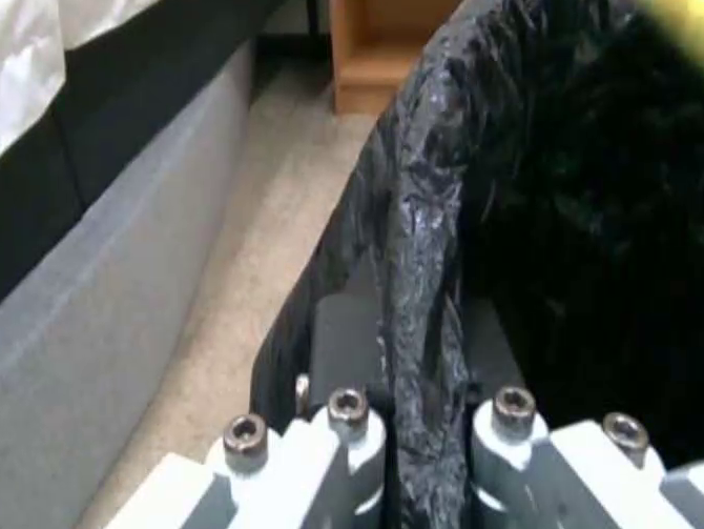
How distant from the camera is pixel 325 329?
113 millimetres

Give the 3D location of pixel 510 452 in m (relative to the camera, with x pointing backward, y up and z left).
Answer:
(-0.090, -0.025, -0.028)

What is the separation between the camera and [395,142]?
0.425 feet

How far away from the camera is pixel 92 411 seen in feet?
1.406

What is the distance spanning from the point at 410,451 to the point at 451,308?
2.5cm

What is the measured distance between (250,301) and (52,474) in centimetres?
36.8

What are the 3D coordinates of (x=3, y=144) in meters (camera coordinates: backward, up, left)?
(-0.322, 0.057, 0.220)

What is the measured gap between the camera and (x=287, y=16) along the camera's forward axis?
142.5cm

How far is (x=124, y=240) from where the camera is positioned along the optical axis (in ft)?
1.530

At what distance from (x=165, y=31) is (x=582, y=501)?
582 millimetres

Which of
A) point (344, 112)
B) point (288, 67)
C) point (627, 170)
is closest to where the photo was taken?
point (627, 170)

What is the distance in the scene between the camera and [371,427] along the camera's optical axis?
0.095 m

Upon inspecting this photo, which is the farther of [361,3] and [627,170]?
[361,3]

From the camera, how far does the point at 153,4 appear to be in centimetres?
53.2

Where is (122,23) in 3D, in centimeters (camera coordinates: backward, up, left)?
(-45.6, 16.0, 20.3)

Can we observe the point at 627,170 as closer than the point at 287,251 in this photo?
Yes

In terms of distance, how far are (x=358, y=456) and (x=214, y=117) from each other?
65.4 cm

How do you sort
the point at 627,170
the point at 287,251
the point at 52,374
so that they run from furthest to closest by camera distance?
the point at 287,251 > the point at 52,374 > the point at 627,170

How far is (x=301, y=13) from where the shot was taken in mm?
1412

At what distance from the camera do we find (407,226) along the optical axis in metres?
0.112

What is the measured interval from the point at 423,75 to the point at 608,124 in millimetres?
82

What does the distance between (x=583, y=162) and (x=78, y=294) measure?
375 mm

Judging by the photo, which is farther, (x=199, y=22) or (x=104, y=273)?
(x=199, y=22)
